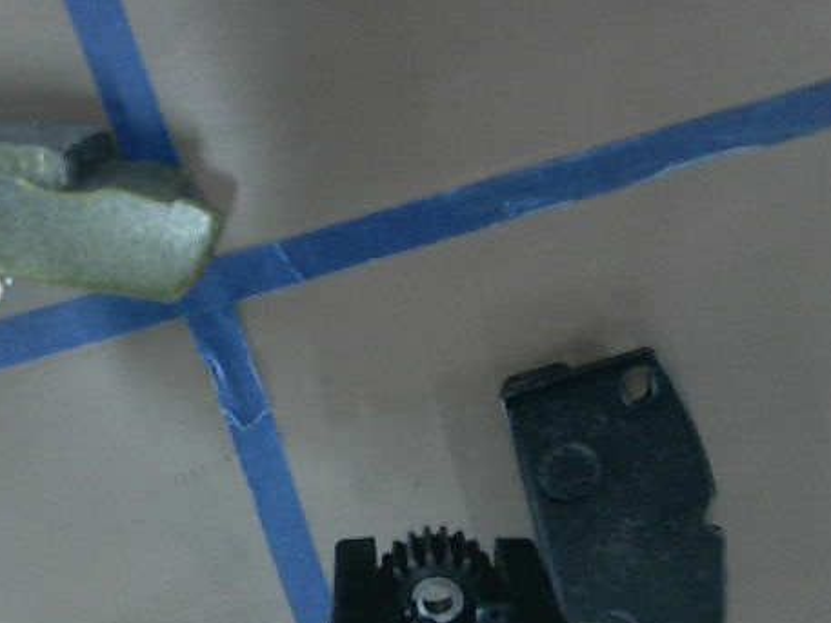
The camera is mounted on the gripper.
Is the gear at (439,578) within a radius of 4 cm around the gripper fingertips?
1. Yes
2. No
1
